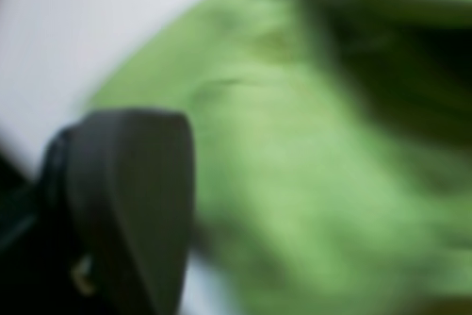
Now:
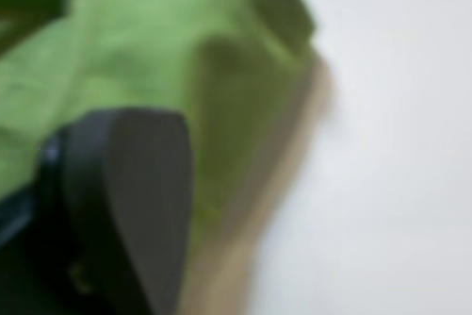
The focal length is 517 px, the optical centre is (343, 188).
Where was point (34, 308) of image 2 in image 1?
on the gripper
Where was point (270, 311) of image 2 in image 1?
out of view
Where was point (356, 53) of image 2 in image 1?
out of view
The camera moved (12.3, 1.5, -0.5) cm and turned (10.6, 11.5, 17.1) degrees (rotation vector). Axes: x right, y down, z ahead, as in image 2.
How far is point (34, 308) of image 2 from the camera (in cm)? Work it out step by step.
Match in image 1: it moves with the camera, so can't triangulate
Estimated depth ≈ 6.9 cm
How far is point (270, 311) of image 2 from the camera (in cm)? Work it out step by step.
Match in image 1: out of view, so can't triangulate
Estimated depth ≈ 18.5 cm
